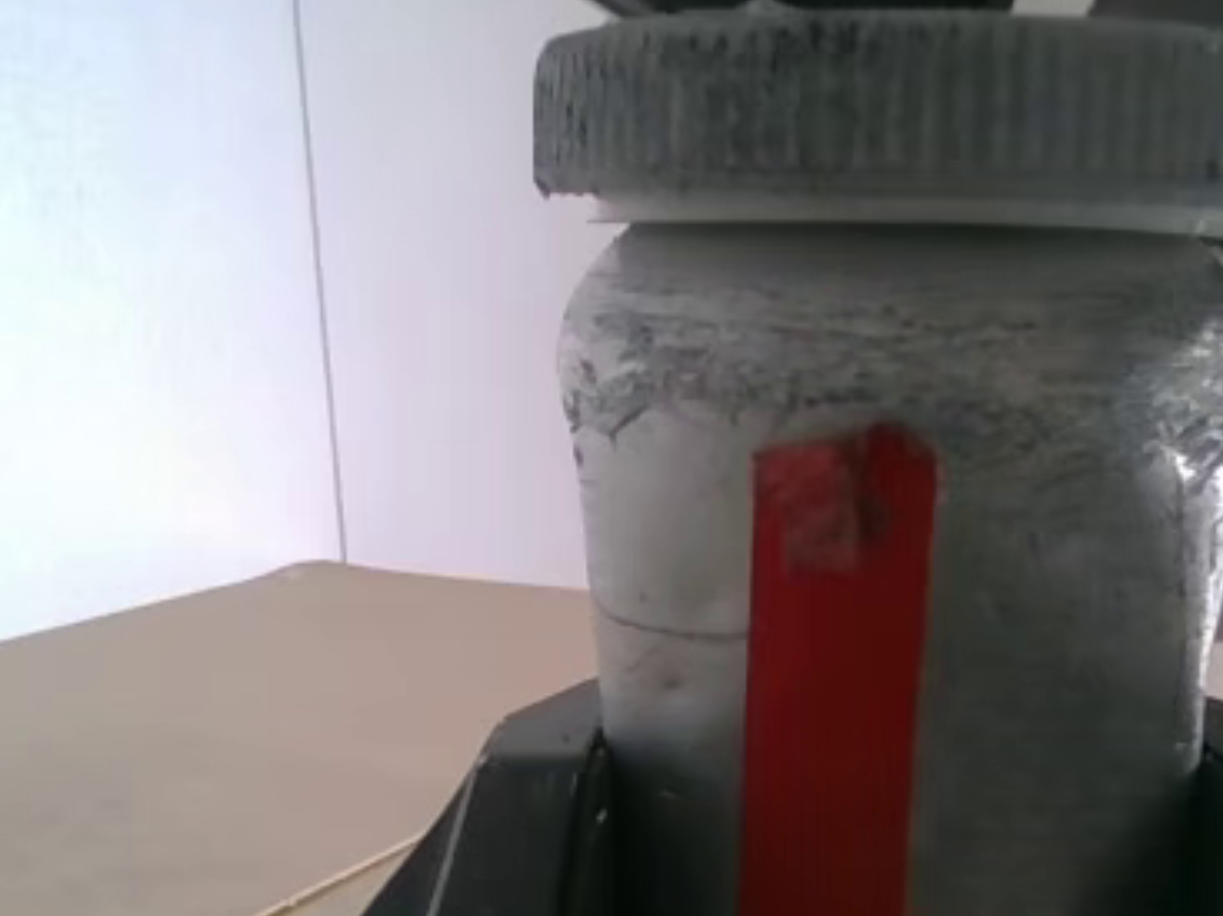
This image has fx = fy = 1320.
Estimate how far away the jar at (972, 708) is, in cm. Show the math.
True span ≈ 3.5 cm
Edge pixels: (605, 720), (1201, 701)
Span in pixels = √((1201 − 605)² + (720 − 701)²) = 596 px
Distance from the camera = focal length × true span ÷ span in pixels = 1320 × 3.5 ÷ 596 = 7.8 cm
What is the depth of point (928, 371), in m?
0.067
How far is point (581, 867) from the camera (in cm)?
7.3
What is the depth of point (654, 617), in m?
0.075
